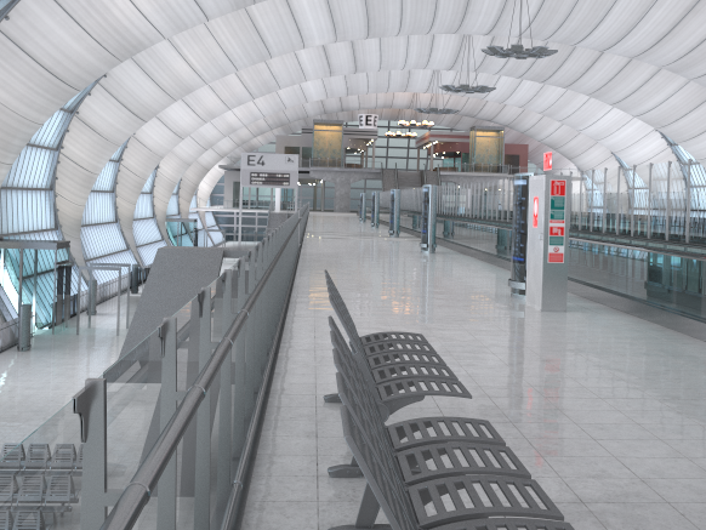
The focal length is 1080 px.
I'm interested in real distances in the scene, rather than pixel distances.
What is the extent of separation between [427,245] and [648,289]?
1592 cm

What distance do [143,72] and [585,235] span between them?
138ft

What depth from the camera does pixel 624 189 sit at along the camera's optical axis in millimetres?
19995

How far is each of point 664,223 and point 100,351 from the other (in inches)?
1219

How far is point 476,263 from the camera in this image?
25069 mm

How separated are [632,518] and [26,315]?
136 ft

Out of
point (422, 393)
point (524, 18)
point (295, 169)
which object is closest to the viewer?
point (422, 393)

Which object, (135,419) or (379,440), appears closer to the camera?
(135,419)

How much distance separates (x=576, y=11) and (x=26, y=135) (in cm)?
3143

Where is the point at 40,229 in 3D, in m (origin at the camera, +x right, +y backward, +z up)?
(-16.56, -58.45, 1.92)

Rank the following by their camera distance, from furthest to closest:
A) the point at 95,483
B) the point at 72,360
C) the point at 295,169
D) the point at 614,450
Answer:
1. the point at 72,360
2. the point at 295,169
3. the point at 614,450
4. the point at 95,483

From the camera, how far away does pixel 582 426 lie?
6.86 metres

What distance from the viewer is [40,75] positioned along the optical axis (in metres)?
42.6

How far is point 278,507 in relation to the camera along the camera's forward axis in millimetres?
4961

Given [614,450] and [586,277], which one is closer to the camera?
[614,450]

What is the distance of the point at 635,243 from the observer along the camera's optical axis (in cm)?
1837

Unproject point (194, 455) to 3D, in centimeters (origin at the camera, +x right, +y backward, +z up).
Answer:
(-54, -381, -65)

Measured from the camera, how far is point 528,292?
49.4 ft

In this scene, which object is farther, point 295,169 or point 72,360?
point 72,360

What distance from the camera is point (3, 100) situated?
1668 inches

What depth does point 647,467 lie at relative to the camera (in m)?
5.81

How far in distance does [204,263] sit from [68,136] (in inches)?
1393

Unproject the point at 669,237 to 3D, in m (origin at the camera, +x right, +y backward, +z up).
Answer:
(5.19, -17.39, 0.45)
